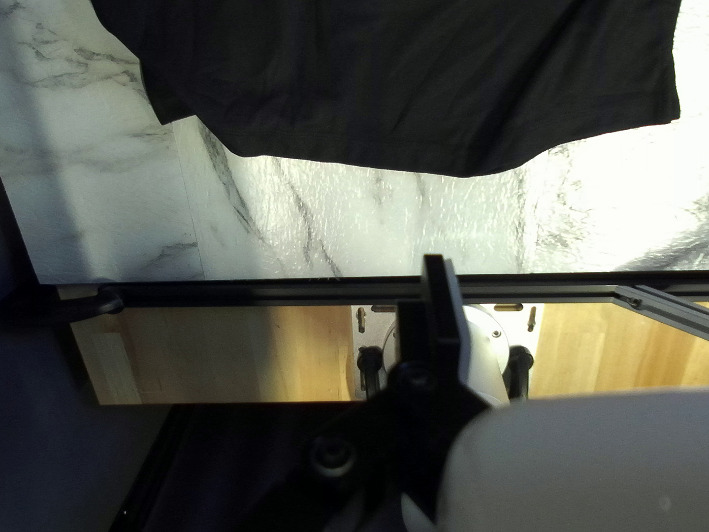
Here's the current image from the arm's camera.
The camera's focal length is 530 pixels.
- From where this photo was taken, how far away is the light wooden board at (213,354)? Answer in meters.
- 0.567 m, roughly.
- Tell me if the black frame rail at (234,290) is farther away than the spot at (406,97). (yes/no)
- yes
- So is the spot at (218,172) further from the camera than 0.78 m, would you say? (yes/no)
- no
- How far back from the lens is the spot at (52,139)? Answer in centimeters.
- About 45.4 cm from the camera.
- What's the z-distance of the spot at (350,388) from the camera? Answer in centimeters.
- I'd say 57.9 cm.
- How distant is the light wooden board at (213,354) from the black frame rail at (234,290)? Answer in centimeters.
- Roughly 9.8 cm.
